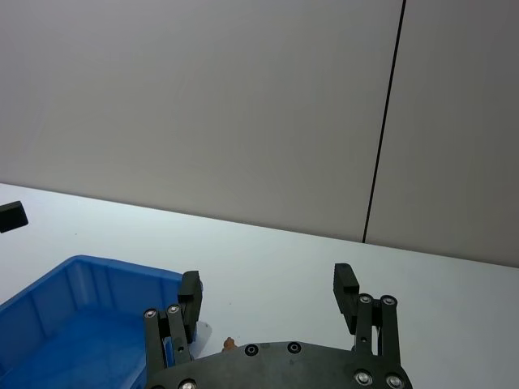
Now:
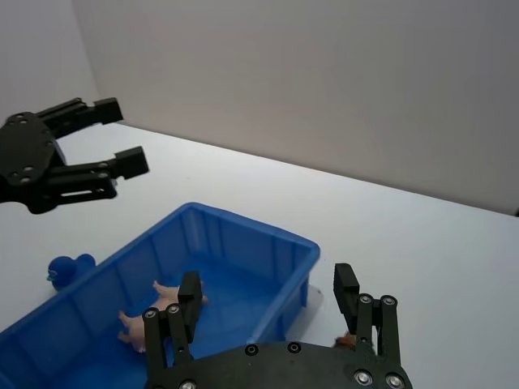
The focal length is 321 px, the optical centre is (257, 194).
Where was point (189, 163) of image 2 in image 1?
[77, 218]
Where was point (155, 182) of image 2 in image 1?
[37, 240]
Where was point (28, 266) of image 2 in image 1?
out of view
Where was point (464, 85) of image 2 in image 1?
[311, 144]
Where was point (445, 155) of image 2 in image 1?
[306, 198]
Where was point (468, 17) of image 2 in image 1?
[305, 96]
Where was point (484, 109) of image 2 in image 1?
[327, 162]
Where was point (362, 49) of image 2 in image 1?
[234, 115]
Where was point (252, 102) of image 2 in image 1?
[142, 158]
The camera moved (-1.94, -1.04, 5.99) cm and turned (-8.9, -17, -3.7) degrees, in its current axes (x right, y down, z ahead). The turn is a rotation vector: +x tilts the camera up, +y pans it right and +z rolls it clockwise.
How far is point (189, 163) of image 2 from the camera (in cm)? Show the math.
In image 1: (77, 218)
Lens distortion: small
Without the rotation = (77, 218) rotated by (8.9, 17, 3.7) degrees = (187, 160)
Shift in y = 160 - 163 = -3 px, too small to triangulate
Depth: about 63.3 cm
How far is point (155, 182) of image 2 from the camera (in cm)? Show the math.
In image 1: (37, 240)
Lens distortion: small
Without the rotation = (37, 240) rotated by (8.9, 17, 3.7) degrees = (157, 177)
Shift in y = 177 - 182 = -5 px, too small to triangulate
Depth: about 57.4 cm
